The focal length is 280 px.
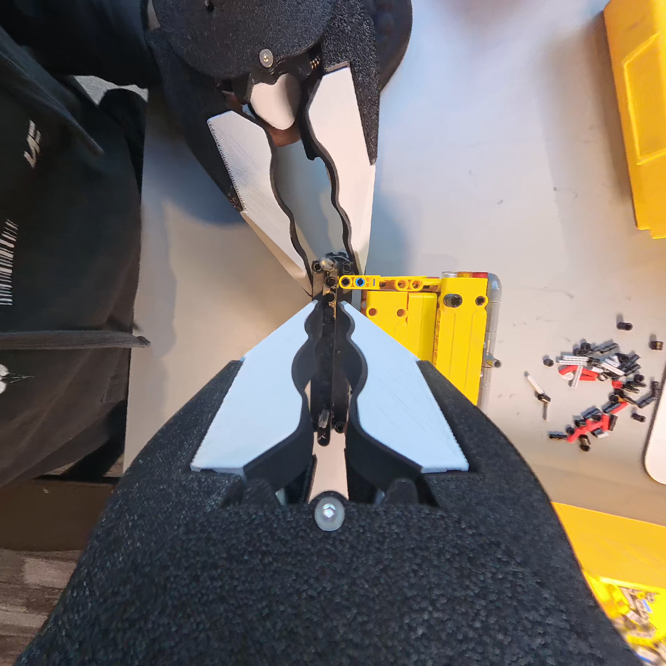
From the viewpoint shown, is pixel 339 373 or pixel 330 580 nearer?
pixel 330 580

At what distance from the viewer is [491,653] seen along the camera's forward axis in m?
0.04

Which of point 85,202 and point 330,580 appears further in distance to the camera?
point 85,202

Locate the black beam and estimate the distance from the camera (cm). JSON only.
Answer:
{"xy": [330, 284], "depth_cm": 16.1}

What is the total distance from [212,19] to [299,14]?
0.04 metres

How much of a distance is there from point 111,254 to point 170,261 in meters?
0.04

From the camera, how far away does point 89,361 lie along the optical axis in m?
0.23

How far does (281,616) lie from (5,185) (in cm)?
25.0

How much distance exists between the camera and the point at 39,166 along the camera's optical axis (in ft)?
0.58

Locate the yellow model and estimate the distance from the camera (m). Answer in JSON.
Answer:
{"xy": [450, 331], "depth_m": 0.151}

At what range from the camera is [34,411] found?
0.19 meters

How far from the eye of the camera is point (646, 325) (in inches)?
10.65

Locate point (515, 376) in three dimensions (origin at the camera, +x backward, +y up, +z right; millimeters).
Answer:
(-275, -43, 179)

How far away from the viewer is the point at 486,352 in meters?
0.15

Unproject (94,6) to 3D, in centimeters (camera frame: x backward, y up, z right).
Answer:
(-17.5, 20.4, -14.9)

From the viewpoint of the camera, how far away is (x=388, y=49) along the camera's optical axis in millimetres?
221

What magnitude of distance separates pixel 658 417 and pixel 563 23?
37.3 centimetres

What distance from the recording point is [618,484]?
292 mm
